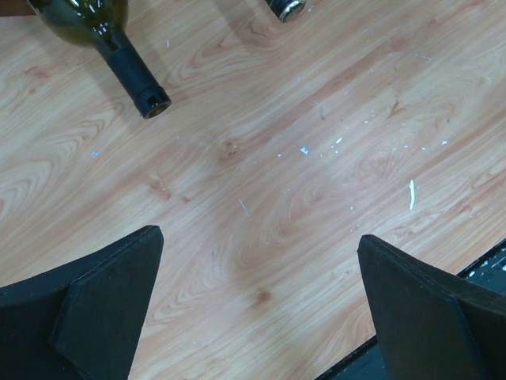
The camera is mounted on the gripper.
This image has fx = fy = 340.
Input: Sideways distance, fingertips to the bottle near (x=88, y=21)? Measure in cm. Roughly is fine.
Output: left 15 cm
